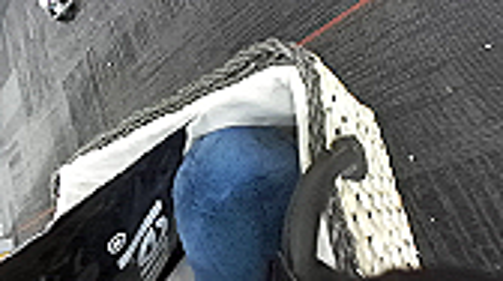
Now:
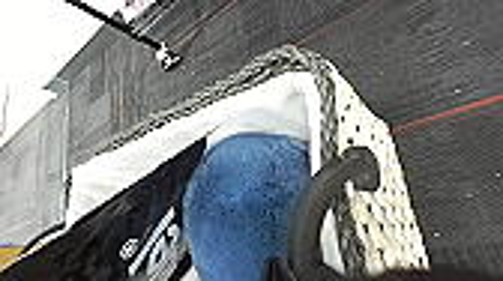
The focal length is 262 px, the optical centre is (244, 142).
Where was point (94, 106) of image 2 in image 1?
[5, 89]
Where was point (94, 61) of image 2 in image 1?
out of view
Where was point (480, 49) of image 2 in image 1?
out of view
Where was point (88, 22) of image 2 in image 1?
out of view
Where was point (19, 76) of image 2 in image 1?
out of view
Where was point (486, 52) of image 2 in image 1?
out of view
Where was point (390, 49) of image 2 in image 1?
out of view
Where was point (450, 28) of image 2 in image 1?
out of view
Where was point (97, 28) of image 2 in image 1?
out of view
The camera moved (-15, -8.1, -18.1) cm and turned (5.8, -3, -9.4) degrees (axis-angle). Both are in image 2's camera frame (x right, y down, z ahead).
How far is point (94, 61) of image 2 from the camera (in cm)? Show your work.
Match in image 1: out of view, so can't triangulate
Depth ≈ 150.6 cm
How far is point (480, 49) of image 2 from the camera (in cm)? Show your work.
Match in image 1: out of view, so can't triangulate
Depth ≈ 50.3 cm
